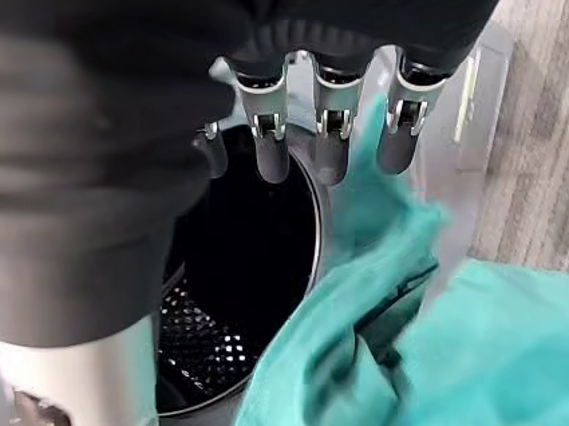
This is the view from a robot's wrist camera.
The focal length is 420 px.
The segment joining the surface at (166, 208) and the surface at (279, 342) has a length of 8.9 cm.
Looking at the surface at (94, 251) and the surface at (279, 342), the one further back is the surface at (279, 342).
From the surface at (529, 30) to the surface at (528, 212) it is 23.4 cm.
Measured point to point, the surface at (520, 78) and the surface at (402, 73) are 51.2 cm apart.
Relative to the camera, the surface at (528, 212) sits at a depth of 59.4 cm.
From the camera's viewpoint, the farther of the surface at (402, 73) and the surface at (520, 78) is the surface at (520, 78).
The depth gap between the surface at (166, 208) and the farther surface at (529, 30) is 51.6 cm.
